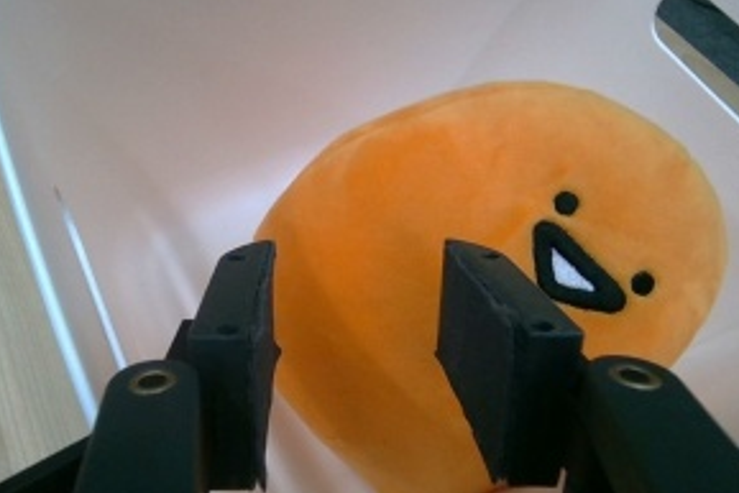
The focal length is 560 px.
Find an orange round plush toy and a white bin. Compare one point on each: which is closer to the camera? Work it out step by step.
Orange round plush toy: at (525, 169), depth ~ 14.2 cm
White bin: at (182, 57), depth ~ 19.6 cm
Compare the depths: 14.2 < 19.6
Answer: orange round plush toy
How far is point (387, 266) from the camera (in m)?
0.147
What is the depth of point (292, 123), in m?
0.252
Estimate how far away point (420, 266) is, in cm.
14.5
